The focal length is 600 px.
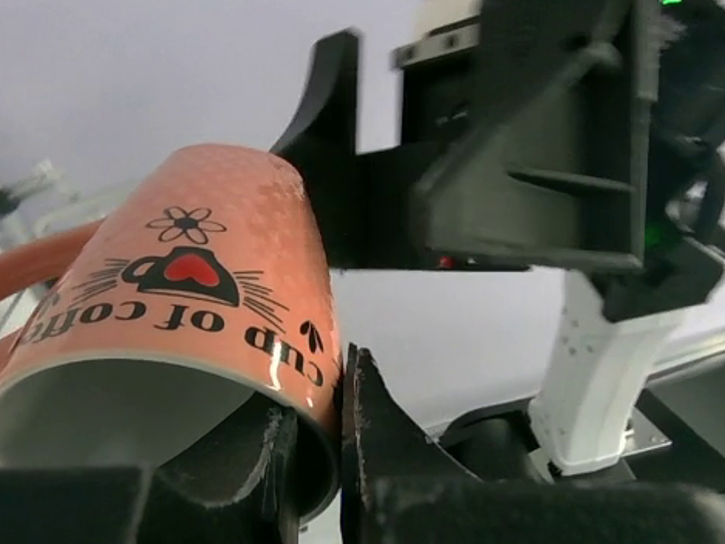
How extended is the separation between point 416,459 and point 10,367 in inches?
2.83

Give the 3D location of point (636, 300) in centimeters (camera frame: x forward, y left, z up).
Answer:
(32.1, -14.6, -1.5)

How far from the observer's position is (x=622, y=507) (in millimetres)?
32

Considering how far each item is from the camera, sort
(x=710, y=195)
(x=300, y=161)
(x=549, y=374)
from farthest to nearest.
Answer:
(x=549, y=374), (x=710, y=195), (x=300, y=161)

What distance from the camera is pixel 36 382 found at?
12.3cm

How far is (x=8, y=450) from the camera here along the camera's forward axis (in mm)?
118

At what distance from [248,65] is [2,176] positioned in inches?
10.52

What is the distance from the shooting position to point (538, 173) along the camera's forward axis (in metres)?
0.162

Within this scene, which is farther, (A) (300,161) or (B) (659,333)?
(B) (659,333)

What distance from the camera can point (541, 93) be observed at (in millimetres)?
165

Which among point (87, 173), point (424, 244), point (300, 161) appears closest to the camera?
point (424, 244)

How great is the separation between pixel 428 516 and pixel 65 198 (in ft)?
1.787

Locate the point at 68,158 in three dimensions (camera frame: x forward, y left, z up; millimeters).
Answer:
(591, 290, 112)

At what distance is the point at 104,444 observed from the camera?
0.139 meters

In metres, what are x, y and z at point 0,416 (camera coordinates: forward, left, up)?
(0.113, 0.069, -0.028)

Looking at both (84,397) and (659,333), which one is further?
(659,333)

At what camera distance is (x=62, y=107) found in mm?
566

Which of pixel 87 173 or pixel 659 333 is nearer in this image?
pixel 659 333

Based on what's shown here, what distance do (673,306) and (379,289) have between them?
1.448ft

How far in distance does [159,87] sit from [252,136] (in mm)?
98

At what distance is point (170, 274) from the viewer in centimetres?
11.0

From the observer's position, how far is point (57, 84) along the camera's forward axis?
1.818ft

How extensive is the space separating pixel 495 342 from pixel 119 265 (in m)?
0.749
